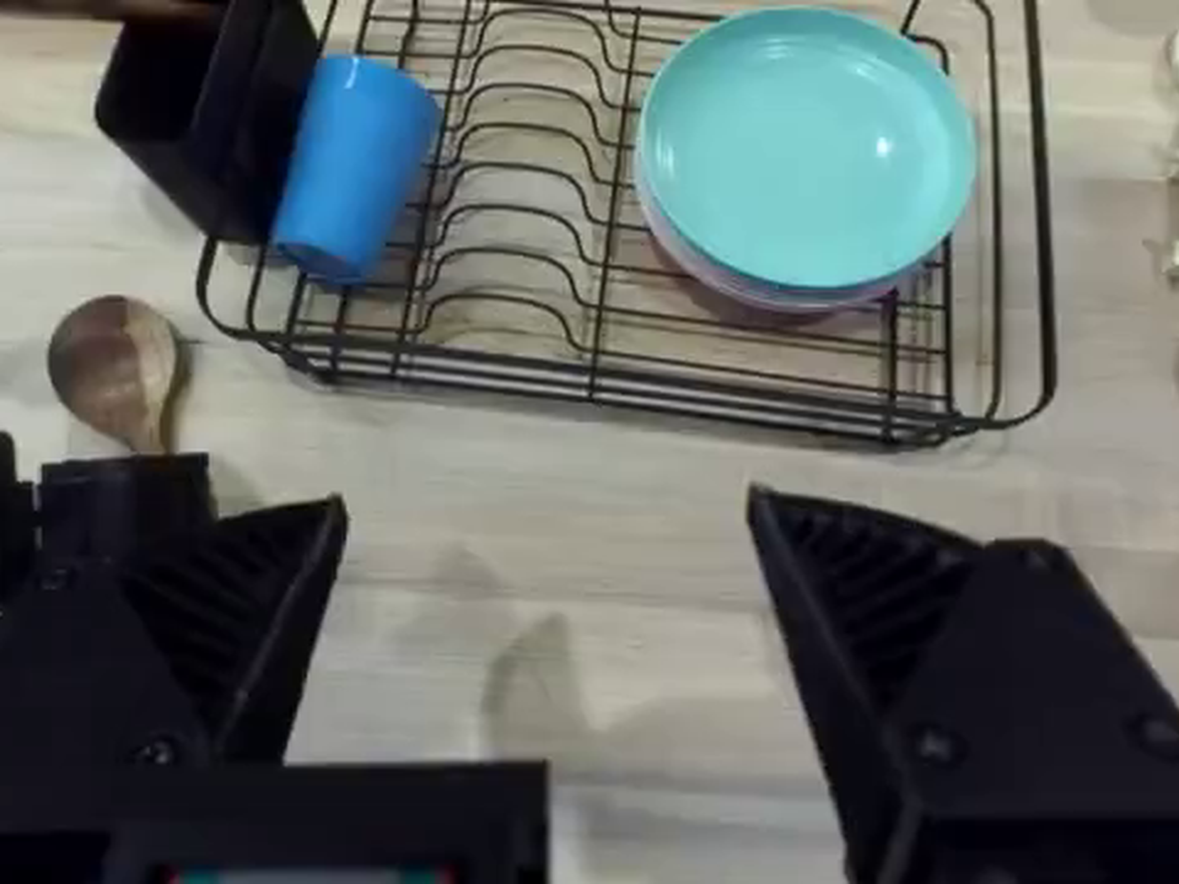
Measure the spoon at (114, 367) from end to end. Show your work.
True span ≈ 7.7 cm
Opposite edges: (100, 431), (130, 300)
Span in pixels = √((130 − 100)² + (431 − 300)²) = 134 px
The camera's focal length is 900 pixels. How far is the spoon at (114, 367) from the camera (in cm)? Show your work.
Distance = focal length × true span / span in pixels = 900 × 7.7 / 134 = 51.7 cm
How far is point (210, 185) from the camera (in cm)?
44.0
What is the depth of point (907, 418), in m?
0.487
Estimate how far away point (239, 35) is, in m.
0.439
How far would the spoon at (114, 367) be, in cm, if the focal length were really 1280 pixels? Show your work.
Distance = focal length × true span / span in pixels = 1280 × 7.7 / 134 = 73.6 cm
